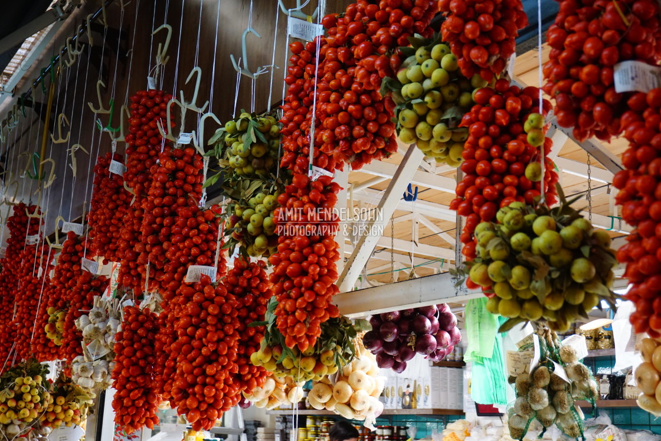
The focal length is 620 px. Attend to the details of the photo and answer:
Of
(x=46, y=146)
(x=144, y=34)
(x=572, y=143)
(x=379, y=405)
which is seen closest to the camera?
(x=379, y=405)

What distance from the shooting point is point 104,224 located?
341cm

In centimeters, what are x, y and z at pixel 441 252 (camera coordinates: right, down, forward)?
(100, 29, 559)

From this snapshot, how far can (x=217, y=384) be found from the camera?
2174 mm

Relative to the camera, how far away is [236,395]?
7.45 feet

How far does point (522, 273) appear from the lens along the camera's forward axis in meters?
1.22

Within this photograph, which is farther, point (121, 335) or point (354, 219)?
point (121, 335)

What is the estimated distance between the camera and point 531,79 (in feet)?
10.1

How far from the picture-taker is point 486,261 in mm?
1310

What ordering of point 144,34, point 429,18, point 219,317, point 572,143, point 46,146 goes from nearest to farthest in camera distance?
point 429,18
point 219,317
point 572,143
point 144,34
point 46,146

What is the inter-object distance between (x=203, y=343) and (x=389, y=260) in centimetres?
446

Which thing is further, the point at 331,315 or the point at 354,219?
the point at 354,219

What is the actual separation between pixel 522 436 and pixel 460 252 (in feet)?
2.44

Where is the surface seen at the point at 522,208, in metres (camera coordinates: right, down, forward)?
(0.40, -0.02, 1.30)

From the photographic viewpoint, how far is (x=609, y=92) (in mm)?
1250

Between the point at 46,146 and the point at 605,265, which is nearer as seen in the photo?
the point at 605,265

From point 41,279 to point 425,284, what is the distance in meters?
3.20

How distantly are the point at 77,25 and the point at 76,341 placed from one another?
383 cm

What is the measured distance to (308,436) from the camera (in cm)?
625

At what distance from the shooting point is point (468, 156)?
1.47m

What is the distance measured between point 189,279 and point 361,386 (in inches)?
33.7

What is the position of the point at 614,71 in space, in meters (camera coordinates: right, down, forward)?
(0.56, -0.30, 1.24)

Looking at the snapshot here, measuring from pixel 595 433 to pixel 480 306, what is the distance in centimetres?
239
